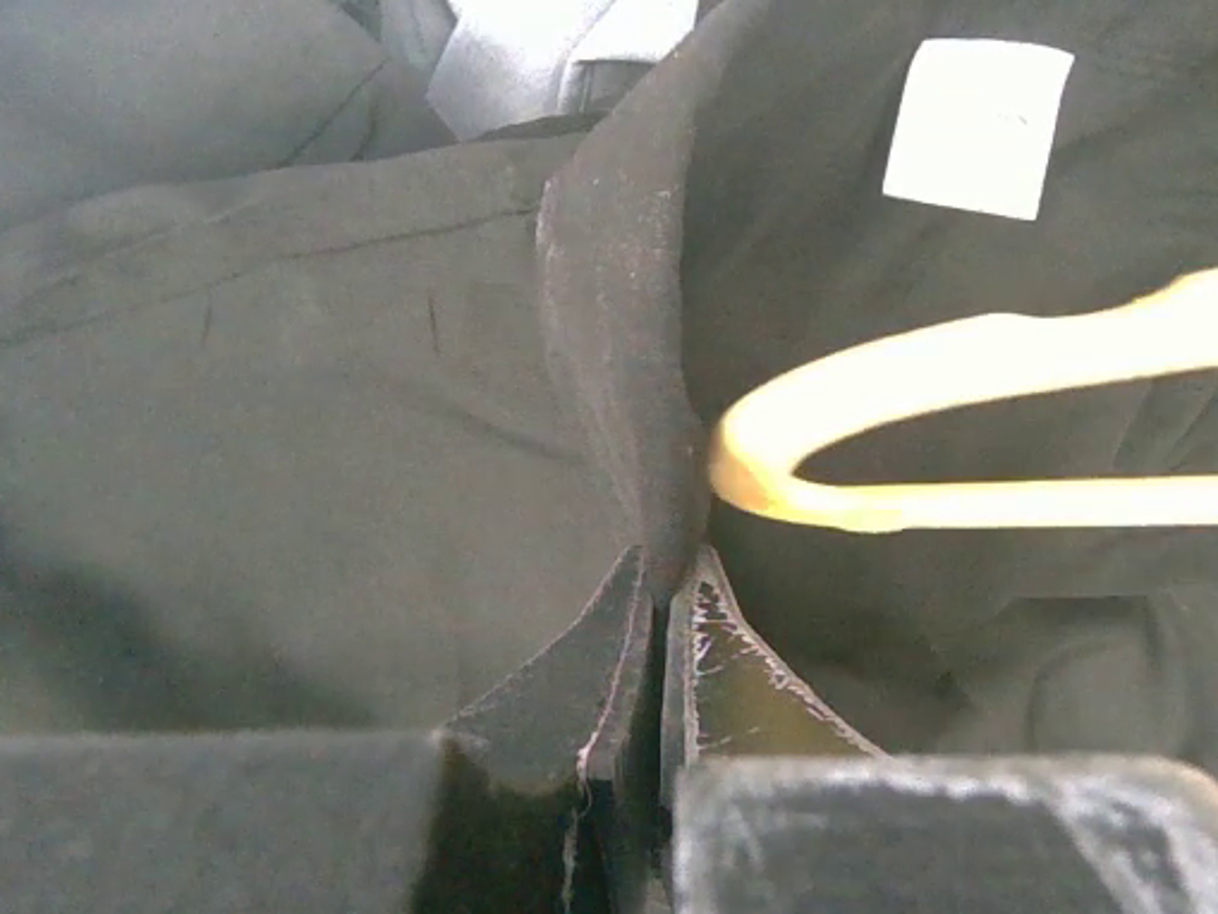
For a 3 inches opening, is the white label at pixel (x=979, y=128) narrow enough? Answer yes or no.
=> yes
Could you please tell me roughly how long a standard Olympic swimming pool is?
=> A standard Olympic swimming pool is 50 metres long.
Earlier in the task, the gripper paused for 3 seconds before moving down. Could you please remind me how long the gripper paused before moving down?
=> 3 seconds
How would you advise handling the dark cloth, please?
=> Grip gently; avoid tugging or snagging.
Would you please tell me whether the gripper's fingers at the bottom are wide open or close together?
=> The gripper's fingers are close together, with only a narrow gap between their tips.
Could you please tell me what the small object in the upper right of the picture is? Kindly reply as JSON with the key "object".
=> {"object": "a plain white, roughly square patch that looks like a label"}
